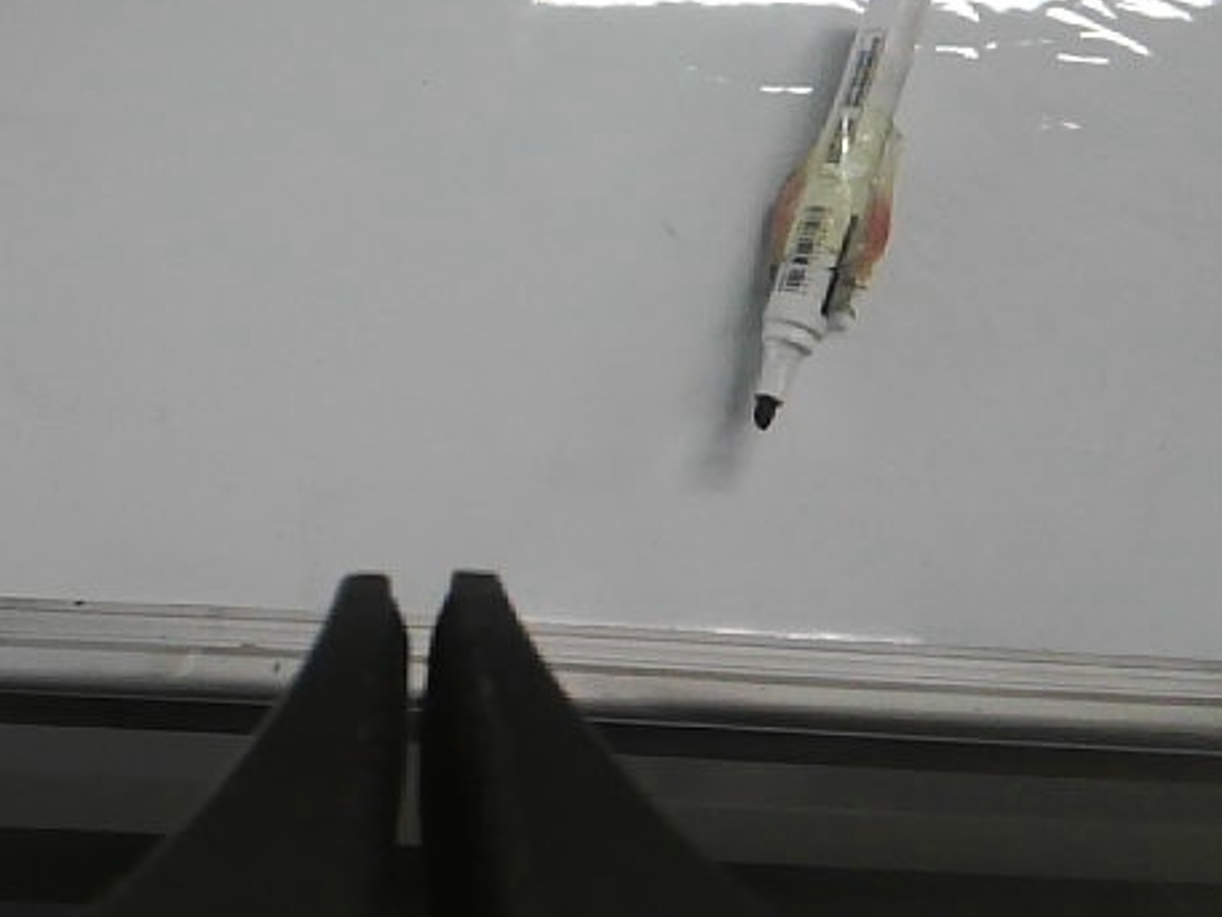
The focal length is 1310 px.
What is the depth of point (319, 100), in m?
0.355
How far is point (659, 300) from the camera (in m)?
0.343
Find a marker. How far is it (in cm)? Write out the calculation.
Location: (835, 199)
Endpoints: (789, 177), (889, 195)
Apparent size = √((889 - 789)² + (195 - 177)²) = 102 px
Actual size ≈ 2.5 cm
Depth = focal length · actual size / apparent size = 1310 · 2.5 / 102 = 32.1 cm
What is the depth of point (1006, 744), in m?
0.318
